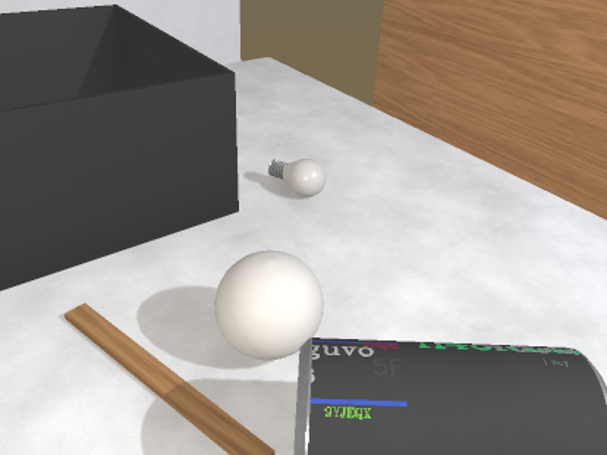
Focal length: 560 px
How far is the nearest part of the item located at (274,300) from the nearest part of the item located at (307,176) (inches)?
roughly 4.8 inches

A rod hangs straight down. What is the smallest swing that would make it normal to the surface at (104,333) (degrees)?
roughly 1 degree

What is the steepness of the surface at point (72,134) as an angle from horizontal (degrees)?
roughly 90 degrees

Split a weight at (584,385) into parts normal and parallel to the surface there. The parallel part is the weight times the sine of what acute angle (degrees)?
roughly 9 degrees

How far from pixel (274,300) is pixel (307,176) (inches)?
roughly 6.8 inches

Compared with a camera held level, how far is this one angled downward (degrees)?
roughly 34 degrees

